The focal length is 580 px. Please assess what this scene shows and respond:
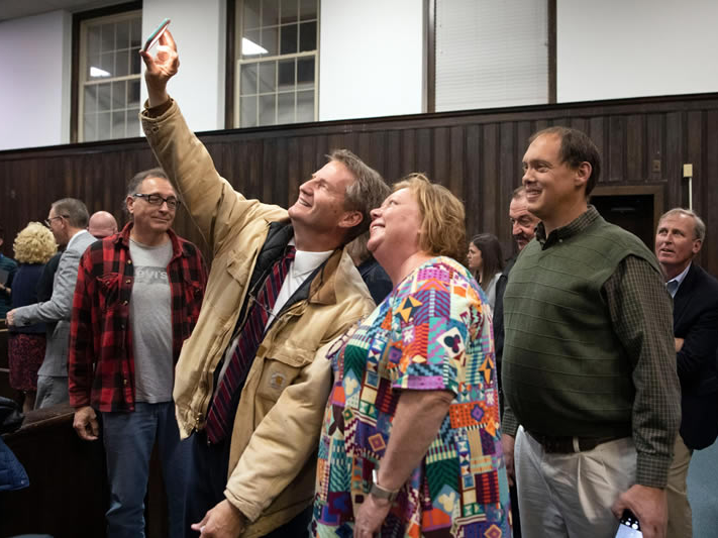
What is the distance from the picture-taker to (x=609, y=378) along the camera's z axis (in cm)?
154

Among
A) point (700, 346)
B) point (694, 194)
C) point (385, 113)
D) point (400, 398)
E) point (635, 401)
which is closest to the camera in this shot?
point (400, 398)

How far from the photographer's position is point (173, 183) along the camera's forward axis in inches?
68.2

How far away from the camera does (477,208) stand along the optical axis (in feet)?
21.2

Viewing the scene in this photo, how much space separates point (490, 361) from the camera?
1329 millimetres

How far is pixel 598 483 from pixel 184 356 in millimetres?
1180

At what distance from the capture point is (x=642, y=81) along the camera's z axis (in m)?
5.89

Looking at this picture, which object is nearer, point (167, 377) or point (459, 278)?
point (459, 278)

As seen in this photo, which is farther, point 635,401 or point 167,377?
point 167,377

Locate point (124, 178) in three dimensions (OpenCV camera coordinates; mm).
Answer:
(-3247, -1259, 7987)

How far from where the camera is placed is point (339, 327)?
1.53 metres

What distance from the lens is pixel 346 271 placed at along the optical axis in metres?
1.67

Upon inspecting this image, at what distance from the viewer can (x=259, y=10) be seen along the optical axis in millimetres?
7677

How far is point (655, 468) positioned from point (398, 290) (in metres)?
0.78

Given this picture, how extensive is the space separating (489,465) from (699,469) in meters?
3.59

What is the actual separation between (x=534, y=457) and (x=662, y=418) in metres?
0.41

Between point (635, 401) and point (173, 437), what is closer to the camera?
point (635, 401)

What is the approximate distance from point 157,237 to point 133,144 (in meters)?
6.22

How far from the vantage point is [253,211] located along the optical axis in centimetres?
185

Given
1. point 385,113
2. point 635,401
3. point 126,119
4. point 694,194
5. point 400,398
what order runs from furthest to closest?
1. point 126,119
2. point 385,113
3. point 694,194
4. point 635,401
5. point 400,398

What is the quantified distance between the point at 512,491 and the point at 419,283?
68.8 inches

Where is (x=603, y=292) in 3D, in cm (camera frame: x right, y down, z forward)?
(64, 6, 153)

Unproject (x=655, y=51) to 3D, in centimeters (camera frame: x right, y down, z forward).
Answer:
(297, -217, 583)
